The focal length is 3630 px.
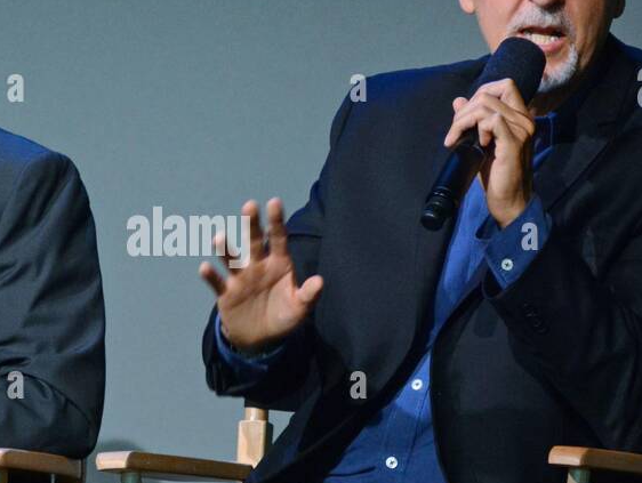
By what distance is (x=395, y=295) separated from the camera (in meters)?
5.16

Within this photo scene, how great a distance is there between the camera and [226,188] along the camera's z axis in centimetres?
728

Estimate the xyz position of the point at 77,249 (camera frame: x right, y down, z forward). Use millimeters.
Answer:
(-374, 12, 5565)

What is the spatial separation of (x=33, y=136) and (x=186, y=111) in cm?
32

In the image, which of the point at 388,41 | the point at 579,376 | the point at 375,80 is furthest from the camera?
the point at 388,41

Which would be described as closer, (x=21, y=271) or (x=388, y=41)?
(x=21, y=271)

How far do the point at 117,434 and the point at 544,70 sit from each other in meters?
2.38

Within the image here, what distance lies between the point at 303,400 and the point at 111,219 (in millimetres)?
2231

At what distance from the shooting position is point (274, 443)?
5.23 m

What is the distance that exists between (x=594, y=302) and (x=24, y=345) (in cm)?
106

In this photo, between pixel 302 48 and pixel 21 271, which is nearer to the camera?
pixel 21 271

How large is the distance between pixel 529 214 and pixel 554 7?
0.66 meters

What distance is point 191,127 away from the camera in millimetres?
7312

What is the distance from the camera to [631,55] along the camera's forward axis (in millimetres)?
5345

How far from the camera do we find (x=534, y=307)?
459 cm

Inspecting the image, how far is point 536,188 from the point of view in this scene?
5.11 m

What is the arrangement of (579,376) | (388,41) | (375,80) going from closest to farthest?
(579,376)
(375,80)
(388,41)

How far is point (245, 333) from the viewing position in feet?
16.1

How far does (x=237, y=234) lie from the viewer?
7179mm

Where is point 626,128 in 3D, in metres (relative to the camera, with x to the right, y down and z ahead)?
(0.43, -0.16, 5.16)

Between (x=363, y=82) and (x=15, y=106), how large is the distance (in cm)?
179

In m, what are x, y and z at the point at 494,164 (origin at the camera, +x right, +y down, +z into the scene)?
(0.22, -0.10, 4.58)

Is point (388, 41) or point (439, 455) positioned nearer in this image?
point (439, 455)
